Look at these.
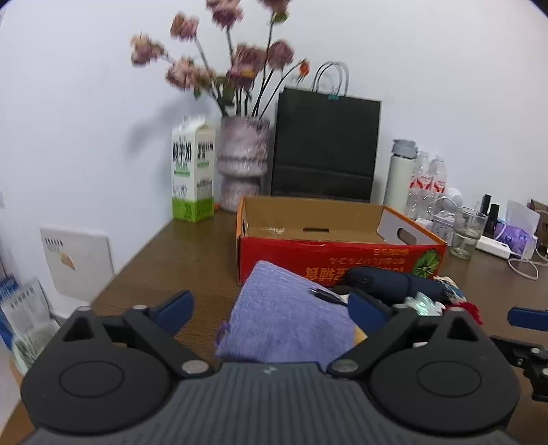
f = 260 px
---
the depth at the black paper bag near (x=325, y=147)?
Depth: 593 millimetres.
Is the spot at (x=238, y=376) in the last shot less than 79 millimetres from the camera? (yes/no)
Yes.
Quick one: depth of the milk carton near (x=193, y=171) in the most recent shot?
Its depth is about 507 millimetres.
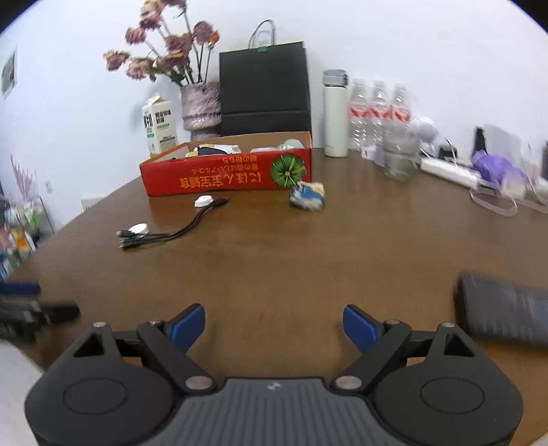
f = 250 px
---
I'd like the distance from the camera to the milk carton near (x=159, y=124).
Close to 615 millimetres.
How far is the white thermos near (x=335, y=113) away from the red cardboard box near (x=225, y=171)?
Approximately 345 millimetres.
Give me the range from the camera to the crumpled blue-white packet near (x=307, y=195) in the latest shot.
Around 353 millimetres.
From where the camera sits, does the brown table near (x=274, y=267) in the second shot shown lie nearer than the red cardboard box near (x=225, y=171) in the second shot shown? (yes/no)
Yes.
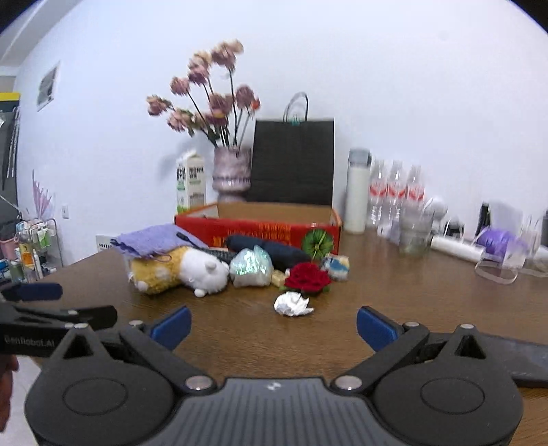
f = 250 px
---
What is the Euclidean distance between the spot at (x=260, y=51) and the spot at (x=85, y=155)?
I'd say 1098 millimetres.
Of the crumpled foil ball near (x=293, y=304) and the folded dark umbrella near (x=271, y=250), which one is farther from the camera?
The folded dark umbrella, by depth.
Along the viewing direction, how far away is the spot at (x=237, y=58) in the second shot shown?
Roughly 565 millimetres from the viewpoint.
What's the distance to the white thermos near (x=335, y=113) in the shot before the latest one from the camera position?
It's roughly 564 millimetres from the lens.
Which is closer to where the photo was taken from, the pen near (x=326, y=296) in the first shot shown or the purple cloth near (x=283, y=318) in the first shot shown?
The purple cloth sits closer.
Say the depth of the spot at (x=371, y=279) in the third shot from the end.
Somewhere near 270 millimetres.
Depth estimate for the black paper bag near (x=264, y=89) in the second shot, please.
It's roughly 601 millimetres from the lens.
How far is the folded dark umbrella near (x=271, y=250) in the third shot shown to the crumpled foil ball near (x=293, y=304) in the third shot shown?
About 129 millimetres, straight-line.
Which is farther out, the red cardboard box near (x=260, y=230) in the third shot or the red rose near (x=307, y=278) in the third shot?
Probably the red cardboard box.
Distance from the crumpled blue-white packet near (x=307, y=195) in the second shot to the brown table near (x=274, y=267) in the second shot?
I get 145 millimetres.
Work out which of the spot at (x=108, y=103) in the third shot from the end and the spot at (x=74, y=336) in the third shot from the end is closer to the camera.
The closer one is the spot at (x=74, y=336) in the third shot from the end.
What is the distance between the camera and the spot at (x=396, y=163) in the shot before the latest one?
Looks like 451 millimetres.
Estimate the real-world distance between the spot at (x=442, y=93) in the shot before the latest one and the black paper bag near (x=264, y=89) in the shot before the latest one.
Roughly 556 millimetres.
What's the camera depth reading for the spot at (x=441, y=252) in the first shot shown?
It's about 346 millimetres away.
